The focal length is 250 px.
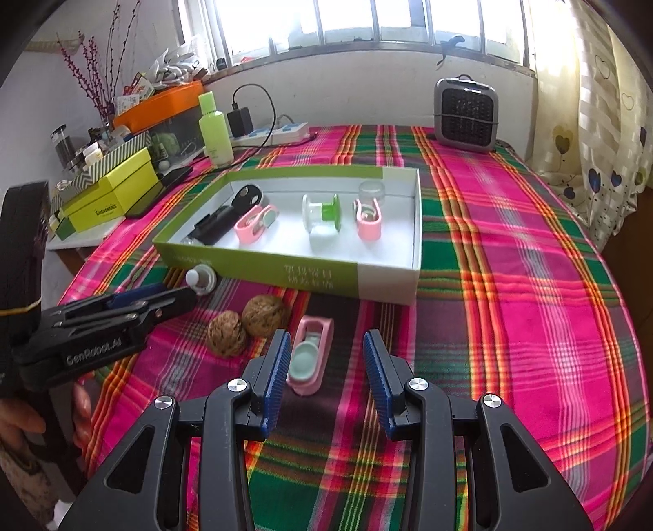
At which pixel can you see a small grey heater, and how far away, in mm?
(467, 114), 310 mm

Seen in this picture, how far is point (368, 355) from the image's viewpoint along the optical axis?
0.341 feet

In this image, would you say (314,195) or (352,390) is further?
(314,195)

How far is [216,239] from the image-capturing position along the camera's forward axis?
24.0cm

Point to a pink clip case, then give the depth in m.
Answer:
[310, 355], 0.127 m

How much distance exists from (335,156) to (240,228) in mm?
215

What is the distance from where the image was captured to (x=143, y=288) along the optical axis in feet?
0.566

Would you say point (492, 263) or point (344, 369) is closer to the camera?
point (344, 369)

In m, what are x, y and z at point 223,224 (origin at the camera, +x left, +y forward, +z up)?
(0.106, 0.245, 0.052)

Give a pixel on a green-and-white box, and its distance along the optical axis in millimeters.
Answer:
[310, 278], 173 millimeters

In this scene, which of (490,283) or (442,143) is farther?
(442,143)

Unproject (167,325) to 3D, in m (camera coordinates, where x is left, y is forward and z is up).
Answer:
(0.133, 0.180, -0.043)

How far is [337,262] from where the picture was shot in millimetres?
153

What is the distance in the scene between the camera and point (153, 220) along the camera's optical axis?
32.5 cm

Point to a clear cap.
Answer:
(371, 189)

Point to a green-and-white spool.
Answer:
(323, 214)

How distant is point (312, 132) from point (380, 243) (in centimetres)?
41.2

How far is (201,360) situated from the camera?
0.507ft

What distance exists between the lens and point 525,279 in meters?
0.161

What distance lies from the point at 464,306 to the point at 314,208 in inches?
5.81

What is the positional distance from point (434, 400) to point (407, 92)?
0.671m

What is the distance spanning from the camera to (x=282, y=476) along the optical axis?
0.100 metres
